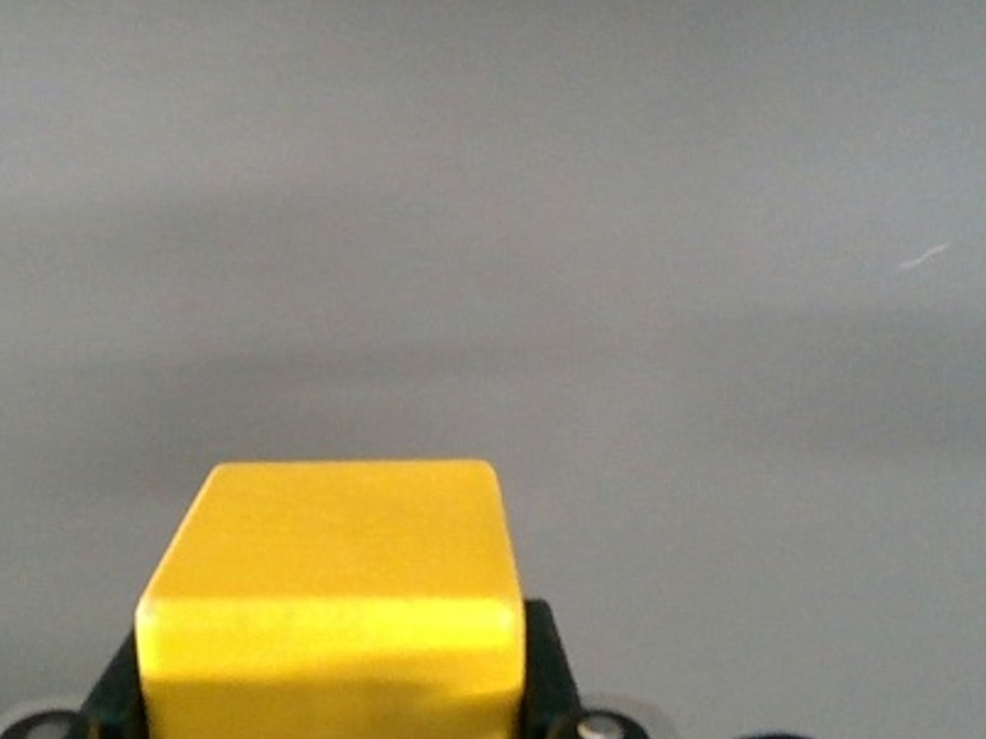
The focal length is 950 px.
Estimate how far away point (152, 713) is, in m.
0.126
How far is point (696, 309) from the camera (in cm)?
34.5
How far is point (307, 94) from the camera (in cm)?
34.0
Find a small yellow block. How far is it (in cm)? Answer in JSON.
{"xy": [331, 617], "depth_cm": 12.6}
